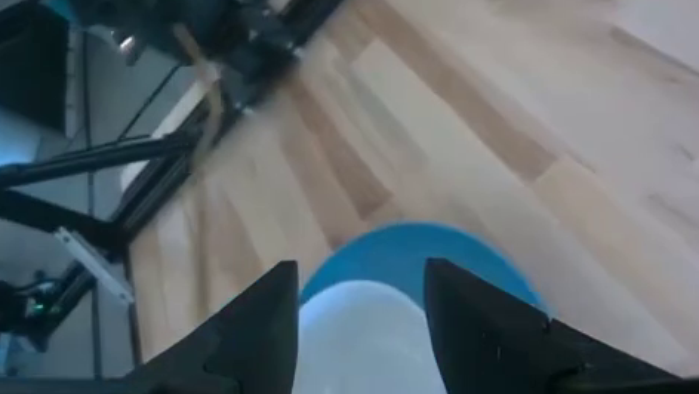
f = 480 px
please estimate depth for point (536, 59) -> ~41.7 centimeters
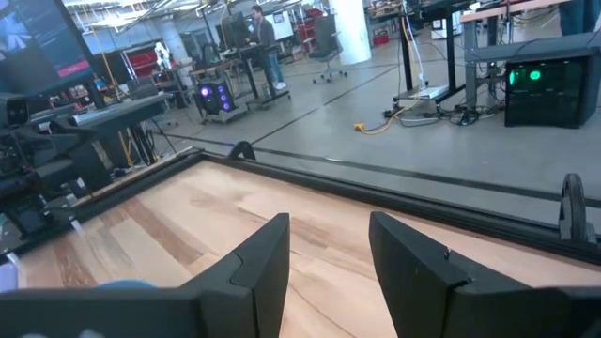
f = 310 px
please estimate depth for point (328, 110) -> ~380.1 centimeters
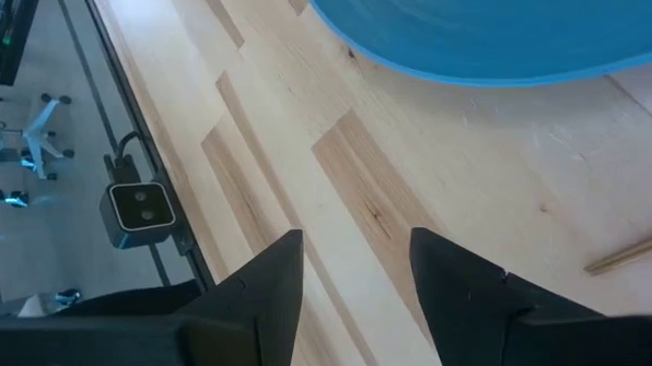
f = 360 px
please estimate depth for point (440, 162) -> ~17.7 centimeters
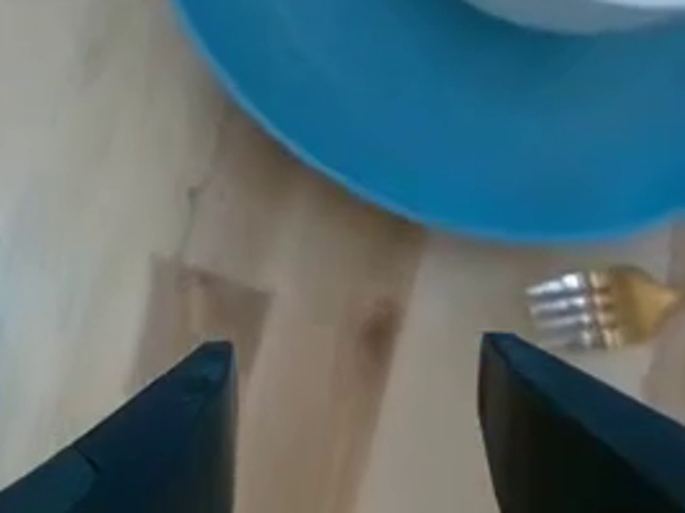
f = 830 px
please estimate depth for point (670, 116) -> ~29.4 centimeters
